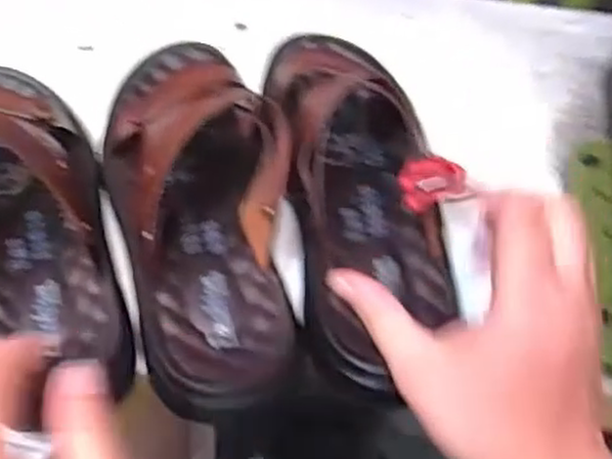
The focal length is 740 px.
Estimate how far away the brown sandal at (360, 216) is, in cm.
46.0
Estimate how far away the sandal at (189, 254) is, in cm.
45.2
